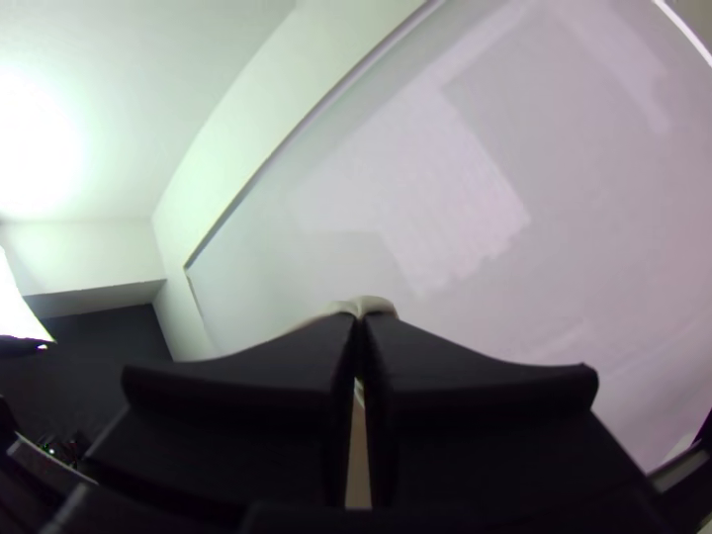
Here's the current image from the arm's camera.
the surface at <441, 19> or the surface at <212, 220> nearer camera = surface at <441, 19>
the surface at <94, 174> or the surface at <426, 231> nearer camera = surface at <426, 231>
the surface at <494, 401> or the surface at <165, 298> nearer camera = surface at <494, 401>
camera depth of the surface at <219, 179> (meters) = 1.12
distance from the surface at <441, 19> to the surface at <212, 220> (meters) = 1.00
